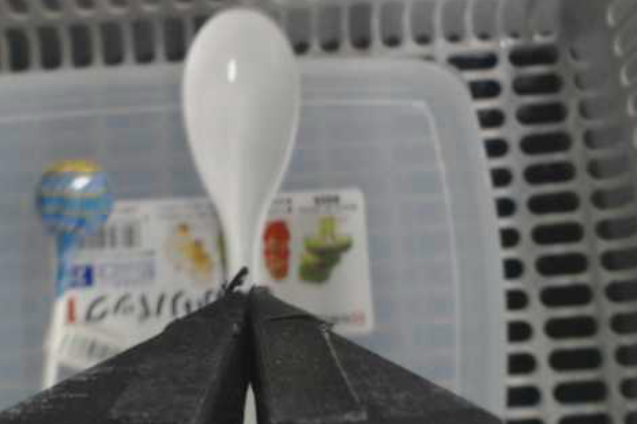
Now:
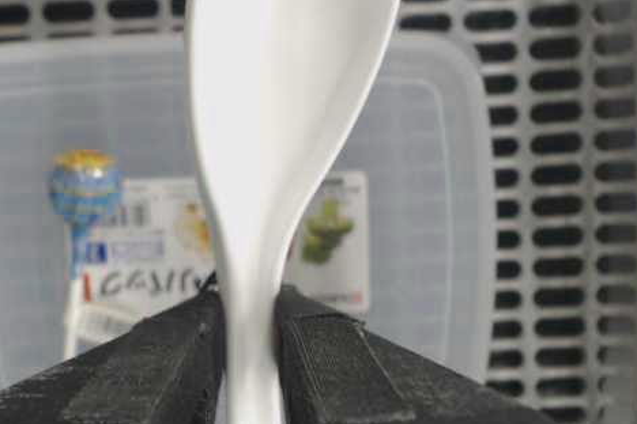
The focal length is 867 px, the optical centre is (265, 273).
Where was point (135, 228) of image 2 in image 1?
[124, 250]
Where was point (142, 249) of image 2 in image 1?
[131, 271]
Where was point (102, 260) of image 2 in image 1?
[89, 283]
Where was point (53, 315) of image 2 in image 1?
[34, 342]
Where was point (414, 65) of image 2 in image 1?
[404, 86]
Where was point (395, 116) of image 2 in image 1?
[388, 134]
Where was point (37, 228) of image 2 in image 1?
[22, 250]
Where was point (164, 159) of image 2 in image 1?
[155, 180]
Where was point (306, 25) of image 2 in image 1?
out of view
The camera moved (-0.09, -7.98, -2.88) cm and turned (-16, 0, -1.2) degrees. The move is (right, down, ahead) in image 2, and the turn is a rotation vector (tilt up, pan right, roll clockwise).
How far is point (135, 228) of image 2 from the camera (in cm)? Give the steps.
Match in image 1: (124, 250)
Lens distortion: small
With the camera's turn undone = (124, 250) rotated by (16, 0, 1.2) degrees = (120, -4)
Disparity in y = -4 - 228 = -232 px
Pixels from centre = -4 - 273 = -277 px
Depth = (focal length * move down - pixels from centre * move ahead) / disparity = (867 * (-7.98) - (-277) * (-2.88)) / (-232) = (-6918.66 - 797.76) / (-232) = -7716.42 / (-232) = 33.3 cm
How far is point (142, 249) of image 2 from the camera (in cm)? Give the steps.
Match in image 1: (131, 271)
Lens distortion: small
With the camera's turn undone = (131, 271) rotated by (16, 0, 1.2) degrees = (128, 19)
Disparity in y = 19 - 249 = -230 px
Pixels from centre = 19 - 273 = -254 px
Depth = (focal length * move down - pixels from centre * move ahead) / disparity = (867 * (-7.98) - (-254) * (-2.88)) / (-230) = (-6918.66 - 731.52) / (-230) = -7650.18 / (-230) = 33.3 cm
